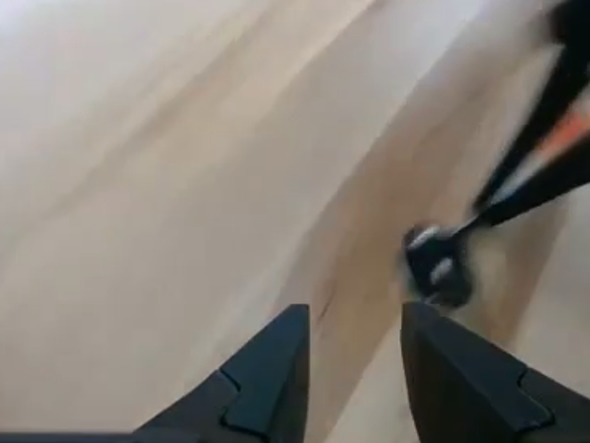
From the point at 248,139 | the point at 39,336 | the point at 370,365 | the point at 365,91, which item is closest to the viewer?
the point at 39,336

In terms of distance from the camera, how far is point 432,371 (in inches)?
3.30

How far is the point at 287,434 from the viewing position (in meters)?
0.066

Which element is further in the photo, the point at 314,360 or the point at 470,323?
the point at 470,323

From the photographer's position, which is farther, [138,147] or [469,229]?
[469,229]

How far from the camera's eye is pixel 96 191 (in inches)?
6.84

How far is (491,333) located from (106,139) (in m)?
0.156

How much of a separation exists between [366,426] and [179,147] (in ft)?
0.379

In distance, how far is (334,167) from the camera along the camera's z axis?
8.14 inches

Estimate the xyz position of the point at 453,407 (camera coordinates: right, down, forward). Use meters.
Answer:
(0.024, 0.028, 0.076)

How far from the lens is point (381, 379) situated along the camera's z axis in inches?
6.68

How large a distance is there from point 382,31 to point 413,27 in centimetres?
1.9

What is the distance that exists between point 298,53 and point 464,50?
9.5 cm

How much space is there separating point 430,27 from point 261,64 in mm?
102

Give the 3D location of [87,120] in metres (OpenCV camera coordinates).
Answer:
(-0.073, -0.035, 0.185)

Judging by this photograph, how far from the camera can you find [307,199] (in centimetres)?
19.5

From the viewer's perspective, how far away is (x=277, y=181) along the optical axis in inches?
7.70

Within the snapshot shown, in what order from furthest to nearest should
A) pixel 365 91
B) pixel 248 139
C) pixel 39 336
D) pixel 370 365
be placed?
1. pixel 365 91
2. pixel 248 139
3. pixel 370 365
4. pixel 39 336

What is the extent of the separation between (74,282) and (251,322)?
0.055 metres

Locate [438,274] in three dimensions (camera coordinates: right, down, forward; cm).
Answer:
(5.5, 2.0, 19.6)

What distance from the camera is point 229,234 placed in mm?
180

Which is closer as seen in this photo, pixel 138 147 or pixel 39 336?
pixel 39 336

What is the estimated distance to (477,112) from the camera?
9.72 inches
